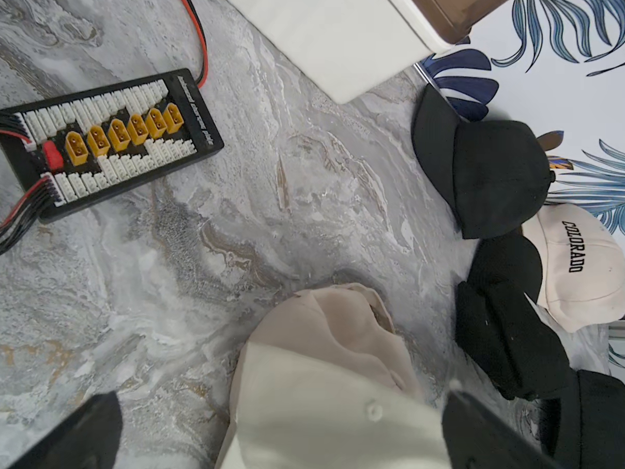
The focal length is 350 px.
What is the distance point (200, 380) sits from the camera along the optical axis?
0.849 ft

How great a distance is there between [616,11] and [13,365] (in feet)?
2.15

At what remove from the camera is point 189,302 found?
10.27 inches

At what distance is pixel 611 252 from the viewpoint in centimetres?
59.7

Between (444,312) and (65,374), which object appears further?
(444,312)

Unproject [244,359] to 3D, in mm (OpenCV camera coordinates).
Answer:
(-50, 83, 250)

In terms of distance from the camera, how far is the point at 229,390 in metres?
0.27

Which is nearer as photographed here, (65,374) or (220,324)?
(65,374)

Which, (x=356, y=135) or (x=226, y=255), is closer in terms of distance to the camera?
(x=226, y=255)

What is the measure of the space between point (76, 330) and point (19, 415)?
50 millimetres

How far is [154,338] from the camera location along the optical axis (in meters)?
0.24

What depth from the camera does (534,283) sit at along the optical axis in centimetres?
57.0

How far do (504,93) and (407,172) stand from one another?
0.765 feet

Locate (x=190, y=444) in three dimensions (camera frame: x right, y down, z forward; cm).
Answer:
(-8.8, 14.0, 24.8)

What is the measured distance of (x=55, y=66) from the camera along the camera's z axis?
0.23 m

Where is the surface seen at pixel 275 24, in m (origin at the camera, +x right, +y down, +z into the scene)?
(-0.036, -0.187, 0.320)

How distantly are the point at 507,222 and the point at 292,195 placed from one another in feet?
1.09

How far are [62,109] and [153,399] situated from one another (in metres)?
0.19

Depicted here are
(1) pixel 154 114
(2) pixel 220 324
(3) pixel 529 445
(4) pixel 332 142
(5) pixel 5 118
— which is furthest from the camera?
(4) pixel 332 142

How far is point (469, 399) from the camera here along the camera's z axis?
0.10m

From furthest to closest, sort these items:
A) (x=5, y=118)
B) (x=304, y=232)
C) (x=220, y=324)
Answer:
1. (x=304, y=232)
2. (x=220, y=324)
3. (x=5, y=118)

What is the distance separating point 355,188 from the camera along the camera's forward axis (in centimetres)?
39.5

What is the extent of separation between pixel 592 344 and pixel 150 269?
2.847 ft
